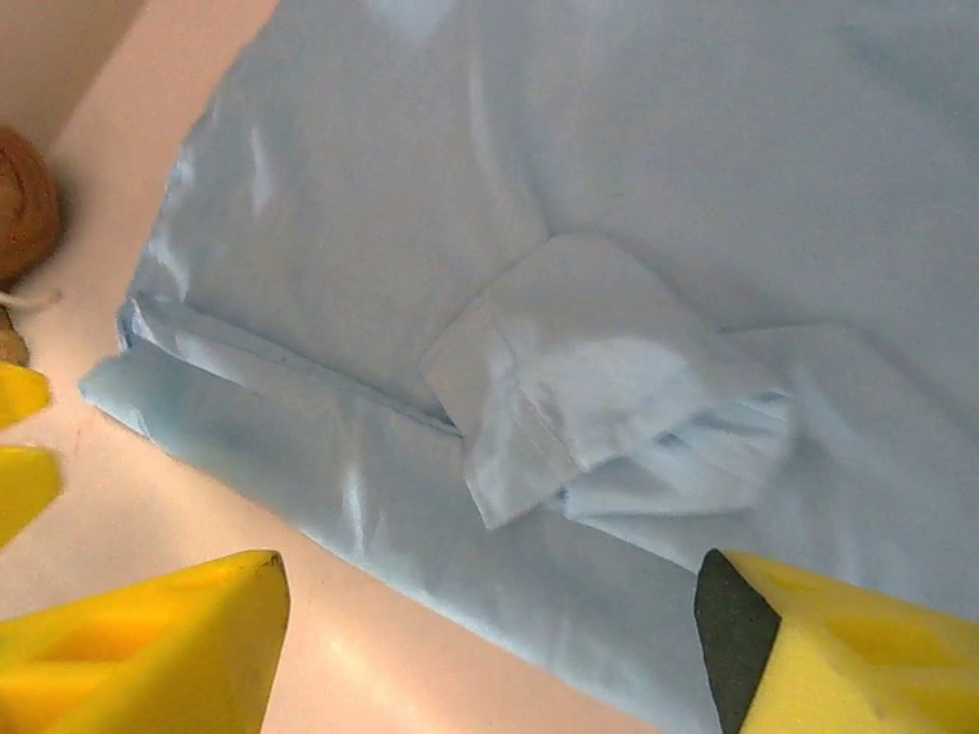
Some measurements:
* **the blue cloth located at 386,167 forward separation from the fingertips along the gripper's axis:** 313 mm
* **lateral correction for the blue cloth located at 386,167:** left
